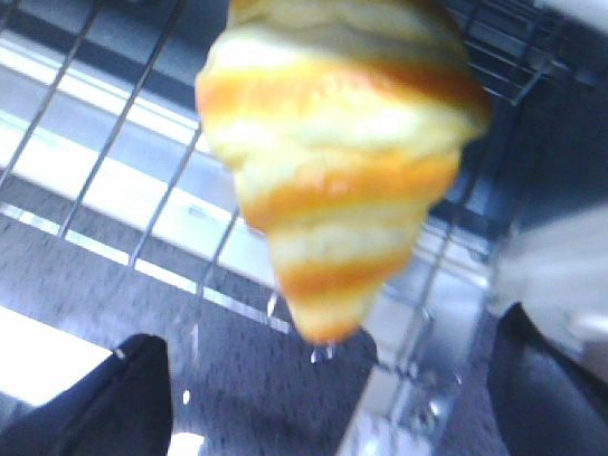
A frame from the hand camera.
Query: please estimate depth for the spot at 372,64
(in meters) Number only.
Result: 0.136
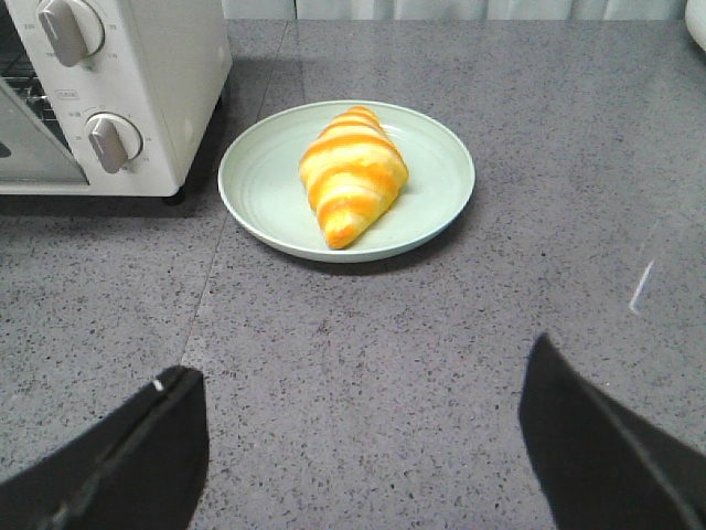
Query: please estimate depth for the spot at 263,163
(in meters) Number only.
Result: 0.455
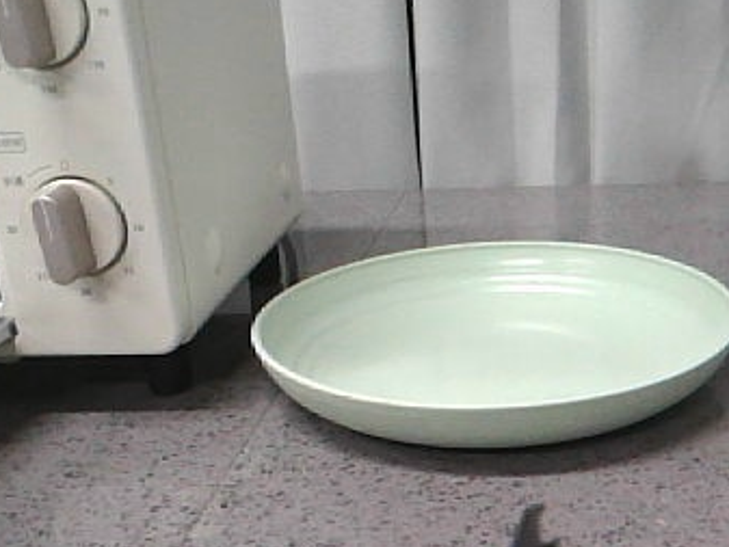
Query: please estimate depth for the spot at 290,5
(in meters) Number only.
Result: 0.749
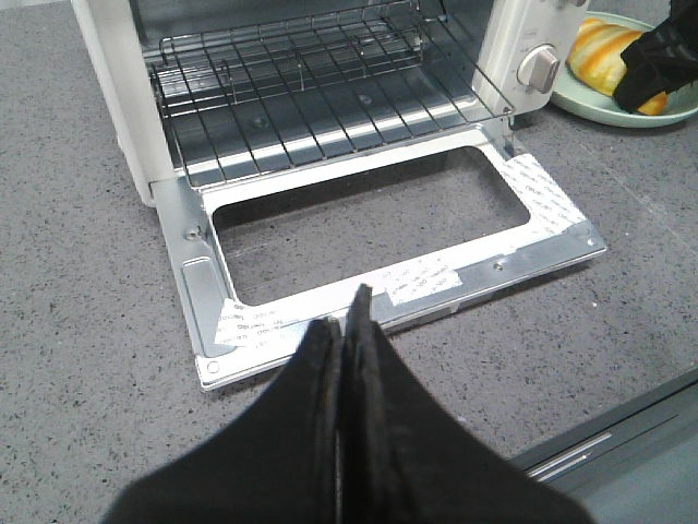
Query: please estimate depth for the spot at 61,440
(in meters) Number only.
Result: 0.307
